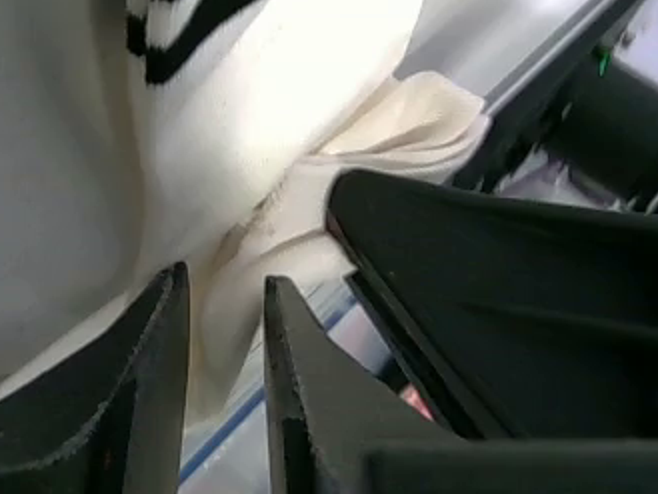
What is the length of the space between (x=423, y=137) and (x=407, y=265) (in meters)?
0.039

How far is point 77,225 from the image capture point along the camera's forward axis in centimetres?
11.5

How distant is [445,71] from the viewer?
25.2 centimetres

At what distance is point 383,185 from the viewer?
173mm

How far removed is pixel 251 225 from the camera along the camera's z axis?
16.5 centimetres

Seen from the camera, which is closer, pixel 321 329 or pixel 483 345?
pixel 321 329

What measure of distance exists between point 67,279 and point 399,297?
69 mm

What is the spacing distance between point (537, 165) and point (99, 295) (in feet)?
1.189

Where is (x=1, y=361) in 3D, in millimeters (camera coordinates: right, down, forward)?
(-53, 19, 124)

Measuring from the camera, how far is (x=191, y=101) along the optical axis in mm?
112

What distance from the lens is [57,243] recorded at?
114 millimetres

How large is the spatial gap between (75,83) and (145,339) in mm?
35

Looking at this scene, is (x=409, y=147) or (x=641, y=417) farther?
(x=409, y=147)

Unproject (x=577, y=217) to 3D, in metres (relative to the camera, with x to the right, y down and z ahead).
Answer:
(0.051, -0.006, 0.168)

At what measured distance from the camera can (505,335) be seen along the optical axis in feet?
0.535

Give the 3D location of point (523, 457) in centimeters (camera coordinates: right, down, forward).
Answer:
(0.8, 0.9, 3.4)

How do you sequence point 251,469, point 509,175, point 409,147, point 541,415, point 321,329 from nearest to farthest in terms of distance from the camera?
point 321,329, point 541,415, point 409,147, point 251,469, point 509,175

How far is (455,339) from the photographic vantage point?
16.1cm

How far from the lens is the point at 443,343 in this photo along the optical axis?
0.160m

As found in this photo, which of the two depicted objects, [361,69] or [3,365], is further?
[361,69]

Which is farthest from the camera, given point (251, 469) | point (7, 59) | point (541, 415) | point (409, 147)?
point (251, 469)

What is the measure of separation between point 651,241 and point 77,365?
0.399ft
